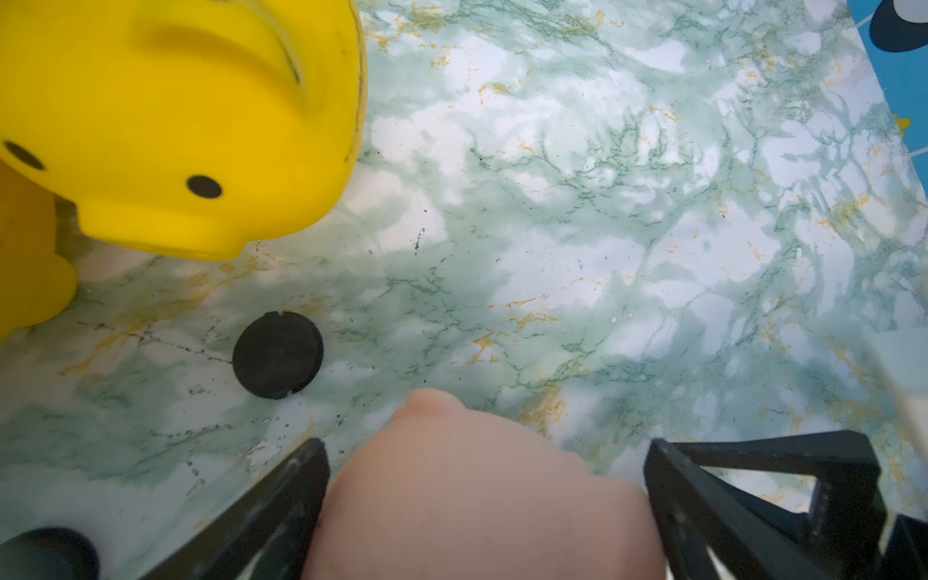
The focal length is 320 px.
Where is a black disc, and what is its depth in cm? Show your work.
Pixel: (278, 347)
Edge pixels: (249, 325), (308, 384)
Apparent size = √((308 − 249)² + (384 − 325)²) = 83 px
Actual size ≈ 3.5 cm
Depth = focal length × actual size / apparent size = 320 × 3.5 / 83 = 13.5 cm
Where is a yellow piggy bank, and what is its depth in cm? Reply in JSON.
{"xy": [181, 113], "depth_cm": 7.4}
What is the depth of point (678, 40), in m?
0.28
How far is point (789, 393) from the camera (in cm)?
23.7
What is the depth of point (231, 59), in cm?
7.0
